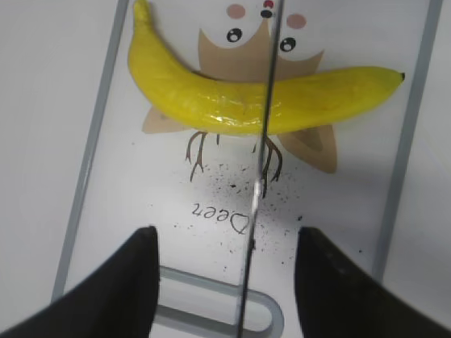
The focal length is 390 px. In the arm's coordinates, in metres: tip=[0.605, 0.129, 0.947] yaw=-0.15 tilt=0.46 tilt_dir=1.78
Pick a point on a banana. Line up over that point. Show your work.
Banana: at (325, 98)
Going straight down, the gripper lands at: (261, 213)
Offset right in the picture: about 0.042 m
Offset up in the picture: about 0.073 m
Picture right, in the arm's axes = (cos(yaw), sin(yaw)) = (cos(-0.15), sin(-0.15)) = (0.989, -0.149)
Picture up, in the arm's axes = (-sin(yaw), cos(yaw)) = (0.149, 0.989)
Move = offset right * picture right + offset up * picture up = 0.042 * (0.989, -0.149) + 0.073 * (0.149, 0.989) = (0.052, 0.066) m
Target = tip + move = (0.605, 0.129) + (0.052, 0.066) = (0.657, 0.195) m
Distance to move = sqrt(0.052^2 + 0.066^2) = 0.084 m
Lined up to begin with (within 0.02 m)? 0.084 >= 0.02, so no
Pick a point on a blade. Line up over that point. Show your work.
Blade: at (275, 39)
Going straight down, the gripper lands at: (261, 213)
Offset right in the picture: about 0.010 m
Offset up in the picture: about 0.122 m
Picture right, in the arm's axes = (cos(yaw), sin(yaw)) = (cos(-0.15), sin(-0.15)) = (0.989, -0.149)
Picture up, in the arm's axes = (-sin(yaw), cos(yaw)) = (0.149, 0.989)
Move = offset right * picture right + offset up * picture up = 0.010 * (0.989, -0.149) + 0.122 * (0.149, 0.989) = (0.028, 0.119) m
Target = tip + move = (0.605, 0.129) + (0.028, 0.119) = (0.633, 0.248) m
Distance to move = sqrt(0.028^2 + 0.119^2) = 0.122 m
Lined up to begin with (within 0.02 m)? 0.122 >= 0.02, so no
